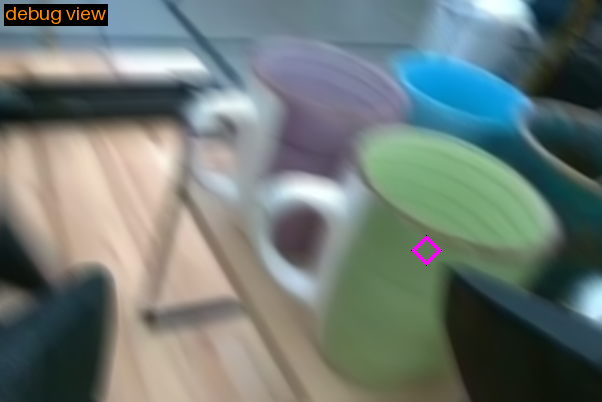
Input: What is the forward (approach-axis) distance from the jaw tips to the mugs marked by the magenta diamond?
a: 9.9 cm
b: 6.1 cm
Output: a
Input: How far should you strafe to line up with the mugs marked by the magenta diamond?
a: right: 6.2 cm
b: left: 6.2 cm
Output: a
